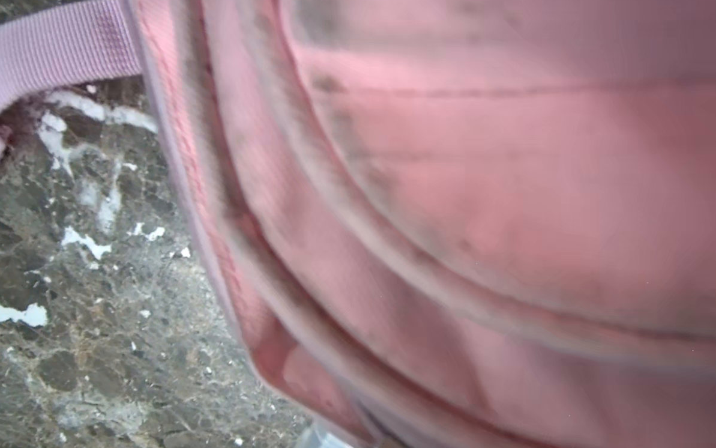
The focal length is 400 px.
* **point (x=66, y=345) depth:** 17.1 centimetres
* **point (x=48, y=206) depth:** 16.6 centimetres
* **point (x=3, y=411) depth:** 18.1 centimetres
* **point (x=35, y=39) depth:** 15.1 centimetres
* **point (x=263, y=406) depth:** 15.6 centimetres
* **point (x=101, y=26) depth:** 14.7 centimetres
